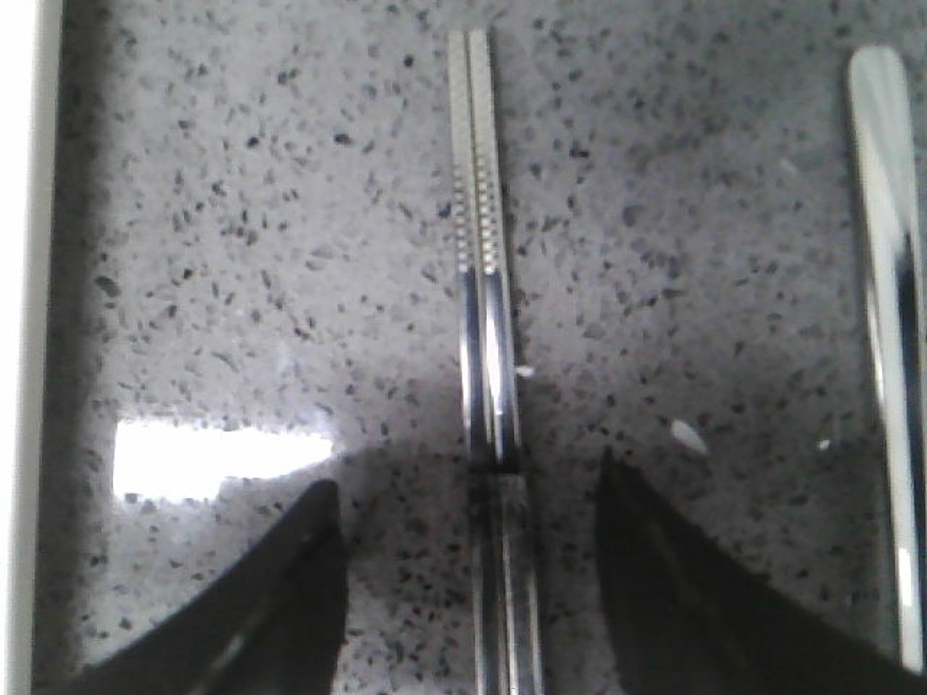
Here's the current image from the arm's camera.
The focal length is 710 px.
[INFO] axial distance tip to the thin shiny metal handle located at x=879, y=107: 2.7 cm
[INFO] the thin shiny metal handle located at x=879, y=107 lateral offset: Right by 6.7 cm
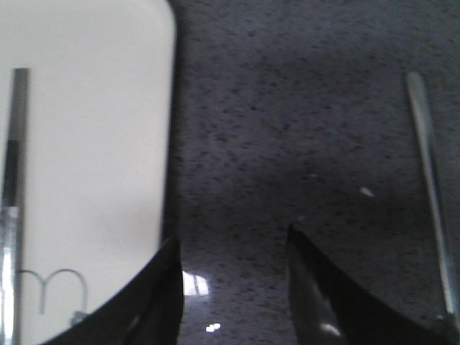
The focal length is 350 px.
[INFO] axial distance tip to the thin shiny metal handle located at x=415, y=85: 10.5 cm
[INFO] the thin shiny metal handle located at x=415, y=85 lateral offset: Right by 10.1 cm
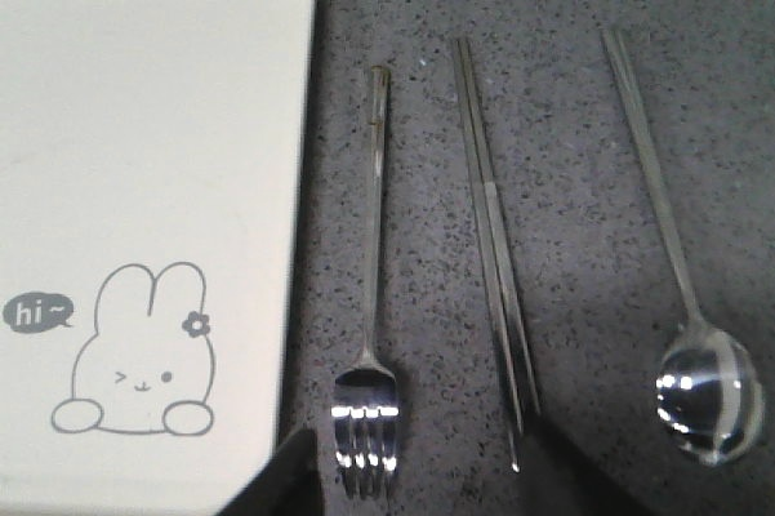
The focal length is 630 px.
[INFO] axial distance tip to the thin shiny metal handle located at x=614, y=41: 20.4 cm
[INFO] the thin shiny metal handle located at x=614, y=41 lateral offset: Right by 8.6 cm
